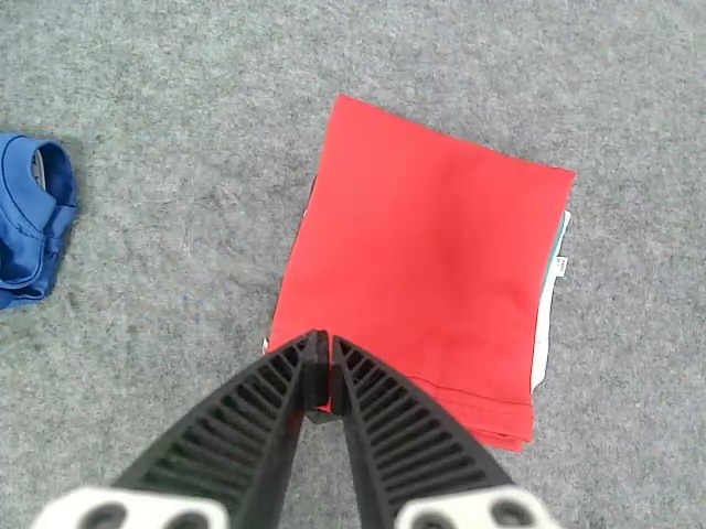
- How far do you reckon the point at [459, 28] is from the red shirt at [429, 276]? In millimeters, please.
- Roughly 226mm in a straight line.
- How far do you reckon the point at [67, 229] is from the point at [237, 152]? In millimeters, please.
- Roughly 113mm in a straight line.
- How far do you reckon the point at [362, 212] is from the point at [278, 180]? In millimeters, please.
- Roughly 87mm in a straight line.
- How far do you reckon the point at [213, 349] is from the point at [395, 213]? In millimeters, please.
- Roughly 141mm in a straight line.
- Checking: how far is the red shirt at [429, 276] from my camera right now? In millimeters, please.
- 283mm.
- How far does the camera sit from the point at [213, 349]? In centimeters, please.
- Looks like 30.8cm.
